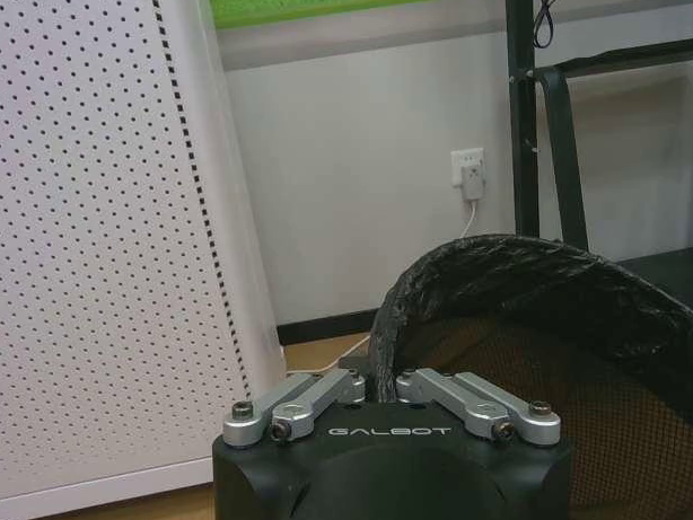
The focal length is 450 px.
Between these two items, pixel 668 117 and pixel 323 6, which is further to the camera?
pixel 668 117

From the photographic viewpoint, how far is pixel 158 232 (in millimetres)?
557

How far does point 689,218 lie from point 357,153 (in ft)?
3.08

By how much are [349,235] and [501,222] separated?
40.2 cm

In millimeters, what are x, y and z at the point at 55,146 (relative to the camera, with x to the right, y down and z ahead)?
(-339, -133, 518)

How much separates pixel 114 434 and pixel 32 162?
1.231 ft

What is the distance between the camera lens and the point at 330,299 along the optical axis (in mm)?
1173

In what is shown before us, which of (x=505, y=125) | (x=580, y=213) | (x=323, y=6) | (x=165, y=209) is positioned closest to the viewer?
(x=165, y=209)

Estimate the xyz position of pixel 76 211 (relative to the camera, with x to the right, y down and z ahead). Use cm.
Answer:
(-32.8, -5.9, 53.9)

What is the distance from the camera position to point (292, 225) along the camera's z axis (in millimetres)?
1114

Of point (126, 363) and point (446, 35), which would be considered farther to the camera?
point (446, 35)

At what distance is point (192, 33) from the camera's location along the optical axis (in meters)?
0.54

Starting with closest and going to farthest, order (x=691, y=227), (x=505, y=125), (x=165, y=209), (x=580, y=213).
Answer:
(x=165, y=209) → (x=580, y=213) → (x=505, y=125) → (x=691, y=227)

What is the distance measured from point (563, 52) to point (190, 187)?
97.0 centimetres

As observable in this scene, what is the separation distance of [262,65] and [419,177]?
452 millimetres

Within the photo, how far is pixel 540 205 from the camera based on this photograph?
3.785 ft

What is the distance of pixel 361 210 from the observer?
111.8 centimetres

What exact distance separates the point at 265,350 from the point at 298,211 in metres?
0.50

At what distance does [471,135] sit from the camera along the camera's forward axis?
1093 mm

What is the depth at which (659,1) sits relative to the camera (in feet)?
3.43

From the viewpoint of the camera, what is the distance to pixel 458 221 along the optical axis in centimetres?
114.6

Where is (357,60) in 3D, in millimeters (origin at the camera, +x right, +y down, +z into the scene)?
(25, -462, 1024)
